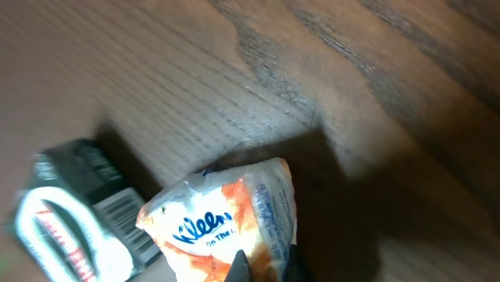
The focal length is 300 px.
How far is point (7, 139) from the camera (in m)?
0.165
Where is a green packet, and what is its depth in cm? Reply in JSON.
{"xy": [72, 225], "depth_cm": 12.2}
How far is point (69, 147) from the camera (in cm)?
12.4
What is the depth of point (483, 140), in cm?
7.8
